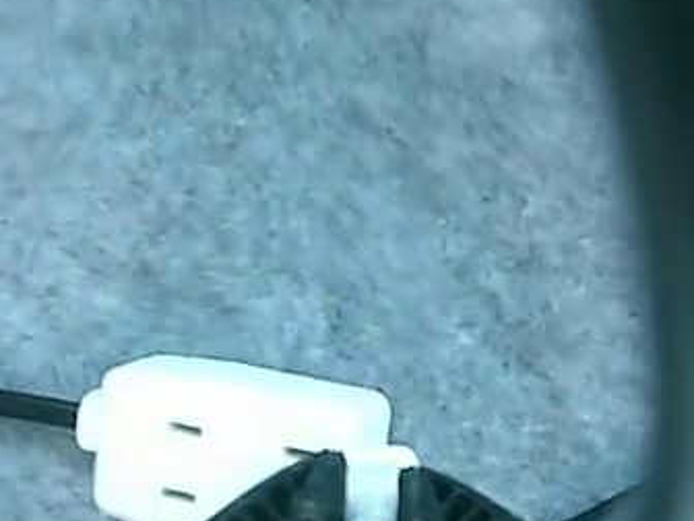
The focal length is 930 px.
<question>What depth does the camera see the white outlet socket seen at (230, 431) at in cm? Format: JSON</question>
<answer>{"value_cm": 16}</answer>
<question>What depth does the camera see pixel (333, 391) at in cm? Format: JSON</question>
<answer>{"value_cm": 16}</answer>
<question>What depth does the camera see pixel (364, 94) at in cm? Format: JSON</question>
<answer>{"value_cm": 16}</answer>
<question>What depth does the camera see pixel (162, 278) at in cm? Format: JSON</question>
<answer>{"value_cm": 18}</answer>
